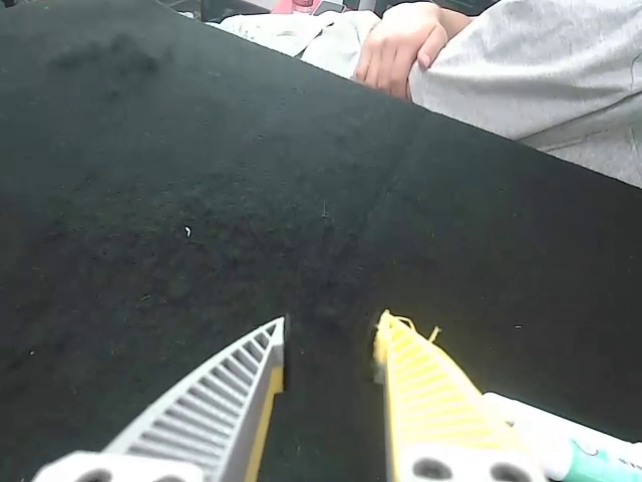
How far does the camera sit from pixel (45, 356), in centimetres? 21.7 cm
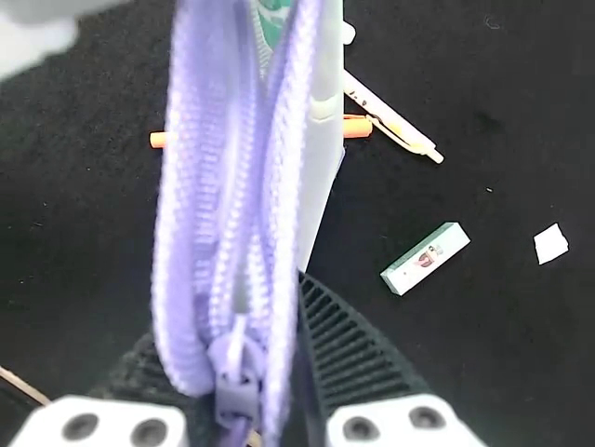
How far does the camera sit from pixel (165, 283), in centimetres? 9.2 cm
